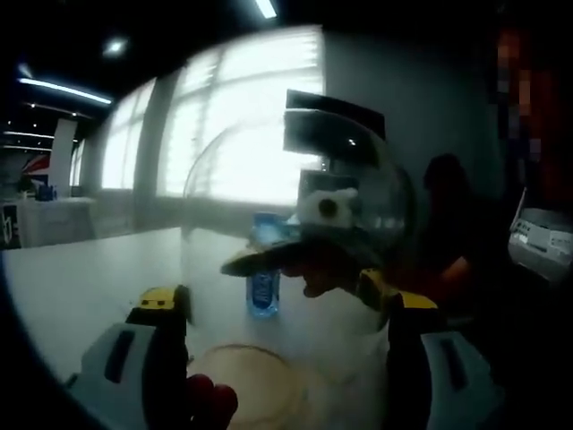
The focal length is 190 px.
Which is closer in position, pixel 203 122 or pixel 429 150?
pixel 429 150

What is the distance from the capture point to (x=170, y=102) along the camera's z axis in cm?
165.2

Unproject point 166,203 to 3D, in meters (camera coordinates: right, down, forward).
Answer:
(-1.294, -0.068, 1.649)

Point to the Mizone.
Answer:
(262, 278)

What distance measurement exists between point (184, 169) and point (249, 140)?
0.728m

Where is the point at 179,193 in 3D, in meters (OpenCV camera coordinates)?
(-1.091, -0.167, 1.597)

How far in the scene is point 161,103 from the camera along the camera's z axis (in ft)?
5.580

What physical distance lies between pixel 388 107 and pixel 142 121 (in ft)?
9.518

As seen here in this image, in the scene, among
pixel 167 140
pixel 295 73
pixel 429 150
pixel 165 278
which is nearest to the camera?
pixel 165 278

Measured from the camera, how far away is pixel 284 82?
131.3 centimetres

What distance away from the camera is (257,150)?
4.530ft

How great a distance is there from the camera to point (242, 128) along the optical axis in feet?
4.640

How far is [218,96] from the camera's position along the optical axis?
1471 millimetres

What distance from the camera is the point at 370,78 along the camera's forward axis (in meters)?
1.117

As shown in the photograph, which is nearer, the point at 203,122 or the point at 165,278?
the point at 165,278

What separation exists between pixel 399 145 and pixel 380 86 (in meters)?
0.503

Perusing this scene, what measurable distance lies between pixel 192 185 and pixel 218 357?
1638 millimetres

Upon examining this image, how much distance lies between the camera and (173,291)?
8.4cm
